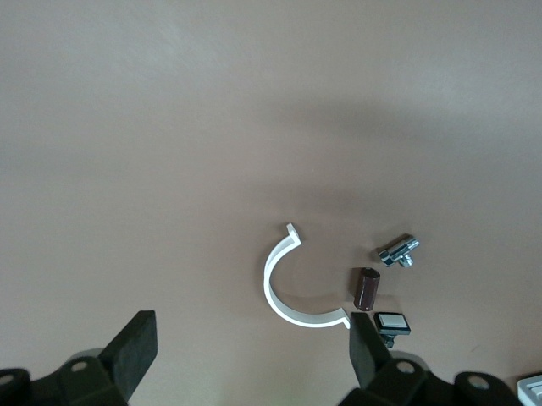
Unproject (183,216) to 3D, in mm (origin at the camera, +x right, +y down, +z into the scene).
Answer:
(-128, 15, 467)

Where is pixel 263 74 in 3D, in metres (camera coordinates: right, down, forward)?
(-0.012, -0.162, 0.402)

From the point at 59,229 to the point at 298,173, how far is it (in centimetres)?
35.1

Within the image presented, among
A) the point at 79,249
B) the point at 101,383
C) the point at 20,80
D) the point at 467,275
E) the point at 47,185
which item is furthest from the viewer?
the point at 467,275

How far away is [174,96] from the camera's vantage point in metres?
0.408

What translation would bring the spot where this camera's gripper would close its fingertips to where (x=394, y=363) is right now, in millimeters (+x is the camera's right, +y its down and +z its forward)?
(50, -10, -56)

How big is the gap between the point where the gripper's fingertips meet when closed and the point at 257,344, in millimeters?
425

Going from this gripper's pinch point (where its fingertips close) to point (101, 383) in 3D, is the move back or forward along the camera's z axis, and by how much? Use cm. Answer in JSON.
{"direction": "back", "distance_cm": 6.6}

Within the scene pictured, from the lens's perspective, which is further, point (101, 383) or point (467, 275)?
point (467, 275)

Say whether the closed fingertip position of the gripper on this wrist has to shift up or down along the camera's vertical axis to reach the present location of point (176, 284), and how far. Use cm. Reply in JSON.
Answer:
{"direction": "down", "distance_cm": 5.8}

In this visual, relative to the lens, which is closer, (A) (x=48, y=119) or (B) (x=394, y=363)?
(B) (x=394, y=363)

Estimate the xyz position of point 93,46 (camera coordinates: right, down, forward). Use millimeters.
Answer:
(-213, -190, 385)

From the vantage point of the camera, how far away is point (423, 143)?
439mm

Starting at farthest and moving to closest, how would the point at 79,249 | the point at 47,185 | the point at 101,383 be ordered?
the point at 79,249
the point at 47,185
the point at 101,383

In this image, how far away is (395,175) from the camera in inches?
17.88

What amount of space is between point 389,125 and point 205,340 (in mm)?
441

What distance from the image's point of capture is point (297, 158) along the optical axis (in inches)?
17.39

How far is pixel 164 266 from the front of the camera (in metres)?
0.495

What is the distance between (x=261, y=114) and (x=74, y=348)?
0.495 m

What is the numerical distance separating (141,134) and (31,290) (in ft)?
1.023

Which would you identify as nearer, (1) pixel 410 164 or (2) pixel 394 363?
(2) pixel 394 363

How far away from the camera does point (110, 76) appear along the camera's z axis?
398mm

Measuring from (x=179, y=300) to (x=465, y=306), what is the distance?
1.528ft

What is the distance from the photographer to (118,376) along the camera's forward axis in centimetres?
11.7

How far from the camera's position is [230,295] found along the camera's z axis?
0.516 meters

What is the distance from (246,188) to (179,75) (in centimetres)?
16.5

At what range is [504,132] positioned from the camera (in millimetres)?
437
